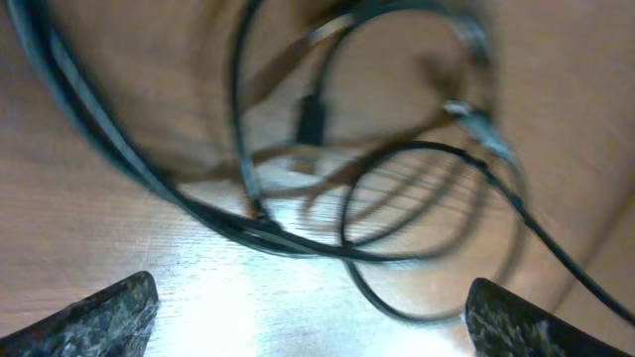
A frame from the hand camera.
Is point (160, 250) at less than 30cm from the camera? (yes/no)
Yes
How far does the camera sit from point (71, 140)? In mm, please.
Approximately 117mm
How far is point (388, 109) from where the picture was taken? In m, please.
Approximately 0.195m
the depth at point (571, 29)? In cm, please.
Approximately 27.2cm
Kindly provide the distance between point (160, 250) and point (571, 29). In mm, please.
Approximately 354mm
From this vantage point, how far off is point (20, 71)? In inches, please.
Approximately 4.1in
